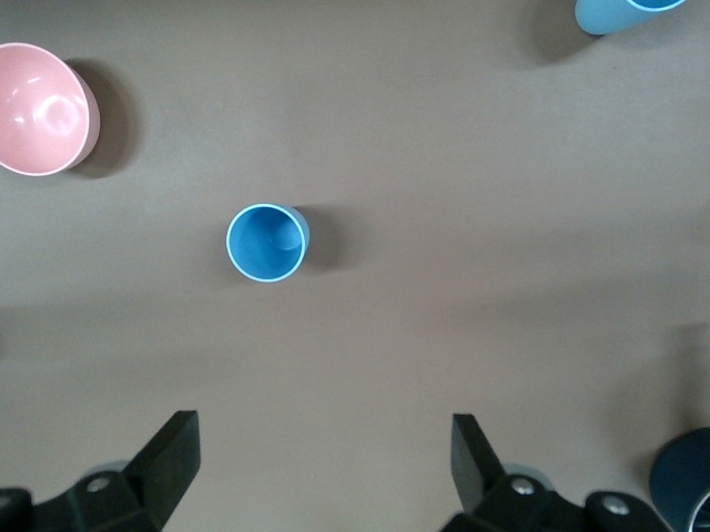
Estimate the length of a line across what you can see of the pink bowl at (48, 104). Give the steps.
Physical size ≈ 13.2 cm
Edges: (49, 52), (49, 173)
Size in the image = 173 − 52 = 121 px
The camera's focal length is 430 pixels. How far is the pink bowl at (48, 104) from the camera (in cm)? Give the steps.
Depth = focal length × physical size / size in the image = 430 × 13.2 / 121 = 46.9 cm
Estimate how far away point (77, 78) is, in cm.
45.5
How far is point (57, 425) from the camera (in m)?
0.597
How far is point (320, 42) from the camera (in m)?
0.481
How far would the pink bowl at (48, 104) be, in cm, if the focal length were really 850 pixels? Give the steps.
Depth = focal length × physical size / size in the image = 850 × 13.2 / 121 = 92.7 cm
